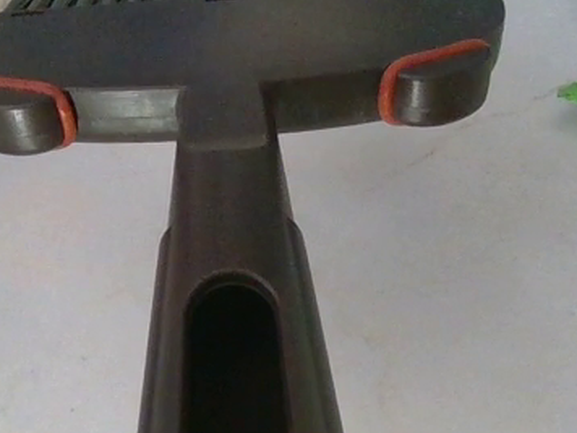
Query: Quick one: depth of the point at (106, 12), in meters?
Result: Around 0.168 m.
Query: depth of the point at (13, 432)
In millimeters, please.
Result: Around 296 mm.
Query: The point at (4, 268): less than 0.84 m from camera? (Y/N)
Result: Y.
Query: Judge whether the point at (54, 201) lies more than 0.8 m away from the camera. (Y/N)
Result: N.
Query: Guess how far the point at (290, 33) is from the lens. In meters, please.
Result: Around 0.155 m.
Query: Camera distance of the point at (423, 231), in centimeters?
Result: Around 27.3 cm.
